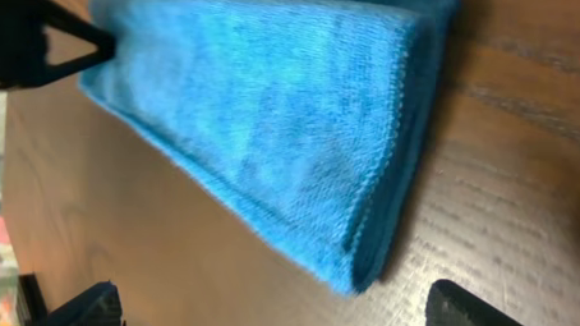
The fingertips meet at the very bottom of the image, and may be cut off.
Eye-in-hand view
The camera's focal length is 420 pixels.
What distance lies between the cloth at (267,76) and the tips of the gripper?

about 4.2 inches

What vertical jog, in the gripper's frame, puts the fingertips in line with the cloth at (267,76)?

1.2 inches up

